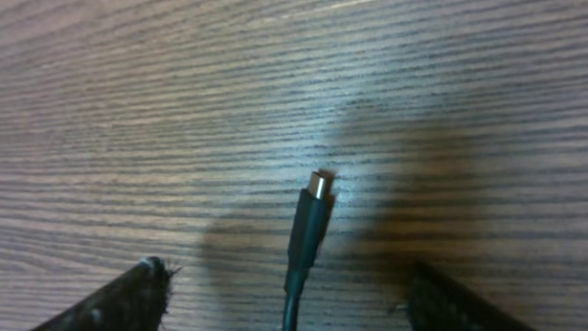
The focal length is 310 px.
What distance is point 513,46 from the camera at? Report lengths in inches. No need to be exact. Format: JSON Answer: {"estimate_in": 4}
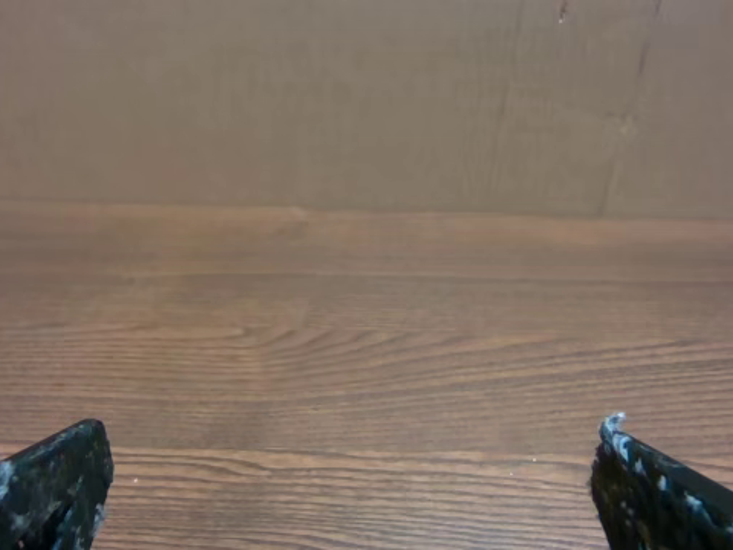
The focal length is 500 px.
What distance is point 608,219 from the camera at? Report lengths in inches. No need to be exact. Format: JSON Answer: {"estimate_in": 24}
